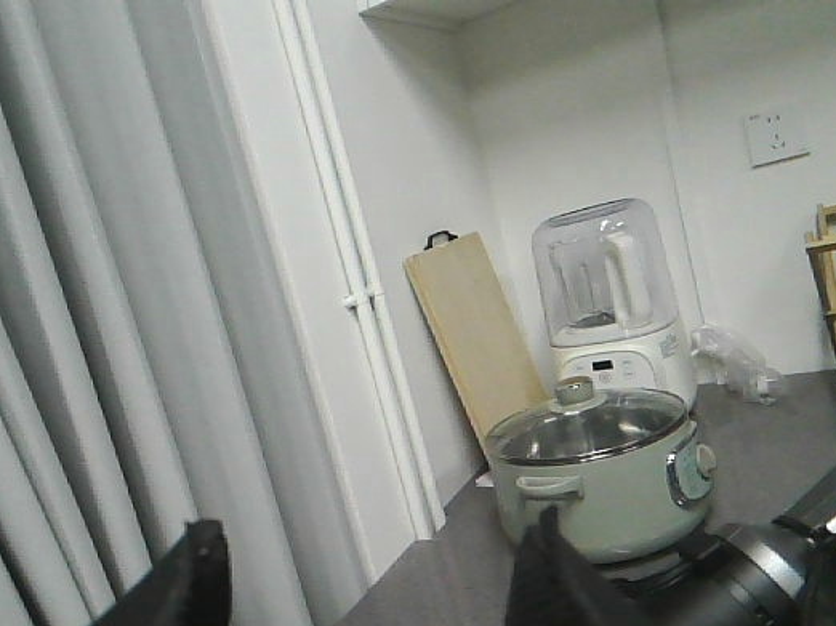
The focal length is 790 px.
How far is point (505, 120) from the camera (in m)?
1.458
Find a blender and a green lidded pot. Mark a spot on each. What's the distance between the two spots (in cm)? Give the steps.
Blender: at (606, 304), depth ≈ 127.0 cm
Green lidded pot: at (596, 465), depth ≈ 85.3 cm
Gap across the image ≈ 23.9 cm
Depth gap = 127.0 - 85.3 = 41.7 cm
Total distance = sqrt(gap across the image^2 + depth gap^2) = sqrt(23.9^2 + 41.7^2) = 48.1 cm
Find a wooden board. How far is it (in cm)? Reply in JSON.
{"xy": [478, 346], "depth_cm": 125.9}
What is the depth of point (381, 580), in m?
1.002
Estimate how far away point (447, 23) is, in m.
1.381
